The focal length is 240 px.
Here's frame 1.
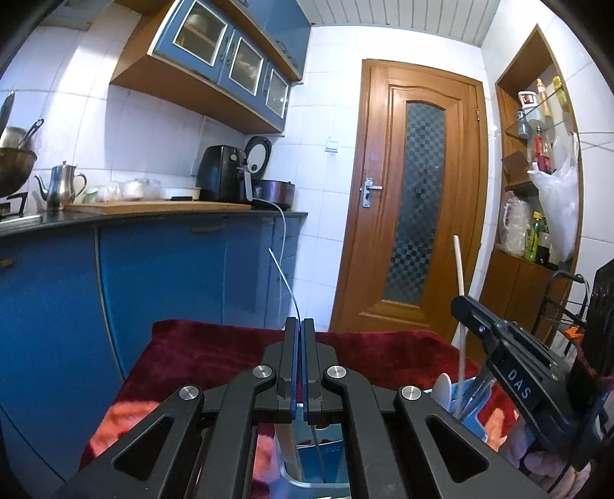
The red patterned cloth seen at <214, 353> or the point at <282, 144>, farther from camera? point at <282, 144>
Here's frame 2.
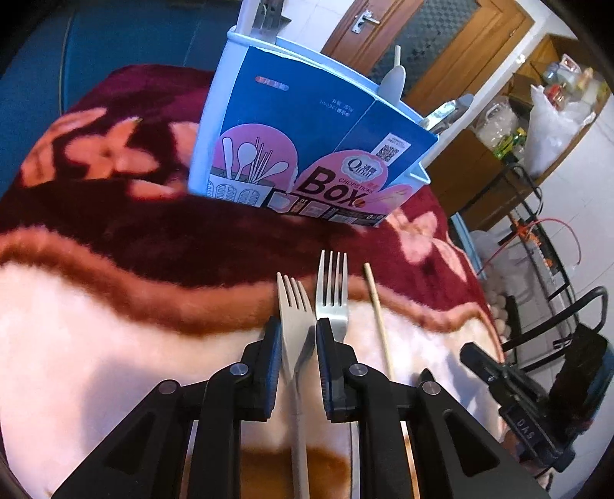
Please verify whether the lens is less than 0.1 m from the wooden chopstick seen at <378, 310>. no
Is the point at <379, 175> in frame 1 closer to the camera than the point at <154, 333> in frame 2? no
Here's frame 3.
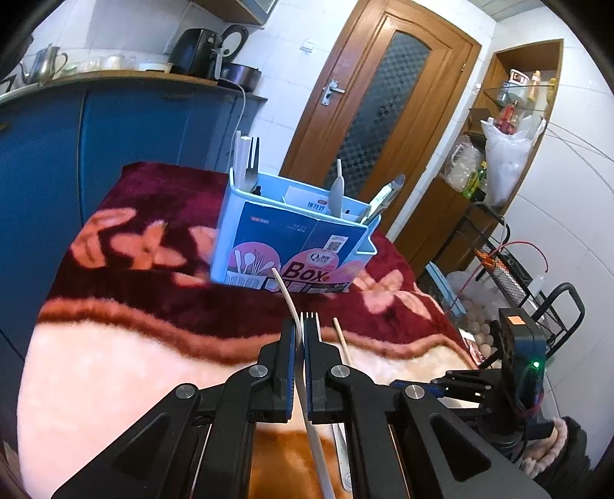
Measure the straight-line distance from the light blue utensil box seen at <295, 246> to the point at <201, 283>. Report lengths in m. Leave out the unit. 0.107
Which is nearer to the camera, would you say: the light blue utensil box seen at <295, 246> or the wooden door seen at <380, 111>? light blue utensil box
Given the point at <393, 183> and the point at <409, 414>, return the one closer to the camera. point at <409, 414>
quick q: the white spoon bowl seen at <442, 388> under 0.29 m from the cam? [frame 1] yes
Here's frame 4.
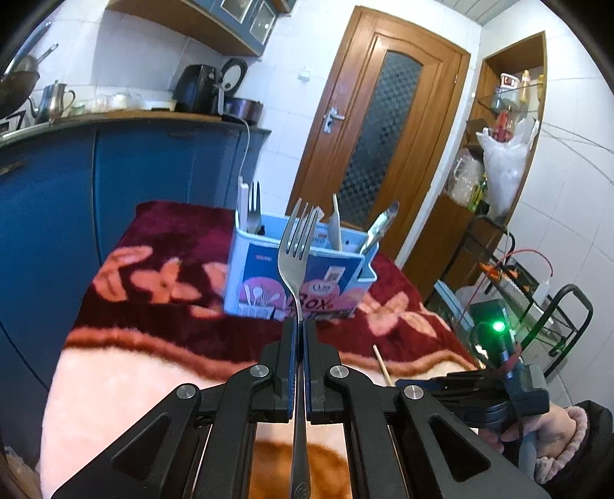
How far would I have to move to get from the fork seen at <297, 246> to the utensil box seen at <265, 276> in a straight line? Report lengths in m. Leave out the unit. 0.099
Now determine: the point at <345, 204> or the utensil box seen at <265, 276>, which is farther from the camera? point at <345, 204>
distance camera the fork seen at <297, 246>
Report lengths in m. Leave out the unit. 0.155
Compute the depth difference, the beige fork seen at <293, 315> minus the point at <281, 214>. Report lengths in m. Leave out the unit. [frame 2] -0.045
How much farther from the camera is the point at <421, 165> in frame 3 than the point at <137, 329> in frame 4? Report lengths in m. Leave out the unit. 1.128
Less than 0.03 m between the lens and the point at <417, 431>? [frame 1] no
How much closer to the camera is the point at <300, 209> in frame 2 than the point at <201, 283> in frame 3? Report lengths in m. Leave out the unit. 0.058
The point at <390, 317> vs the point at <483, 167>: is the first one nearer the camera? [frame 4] yes
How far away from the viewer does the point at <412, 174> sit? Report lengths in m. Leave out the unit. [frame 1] 1.223
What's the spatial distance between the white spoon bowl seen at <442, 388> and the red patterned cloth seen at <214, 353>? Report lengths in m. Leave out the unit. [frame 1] 0.311
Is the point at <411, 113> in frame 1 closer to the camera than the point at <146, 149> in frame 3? no
